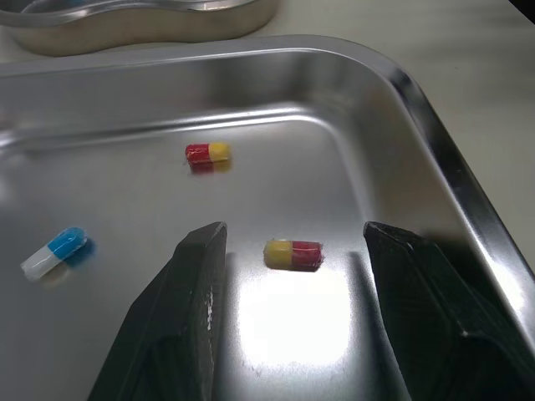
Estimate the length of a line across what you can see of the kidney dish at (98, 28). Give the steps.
True span: about 13.2 cm
Edges: (7, 28), (258, 28)
Span in pixels = 258 - 7 = 251 px
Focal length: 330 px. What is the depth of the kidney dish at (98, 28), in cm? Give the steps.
Distance from the camera = focal length * true span / span in pixels = 330 * 13.2 / 251 = 17.4 cm
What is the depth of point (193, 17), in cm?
17.5
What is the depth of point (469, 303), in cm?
6.3
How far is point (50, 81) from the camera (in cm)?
13.6
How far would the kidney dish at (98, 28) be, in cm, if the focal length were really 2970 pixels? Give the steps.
Distance from the camera = focal length * true span / span in pixels = 2970 * 13.2 / 251 = 156.2 cm
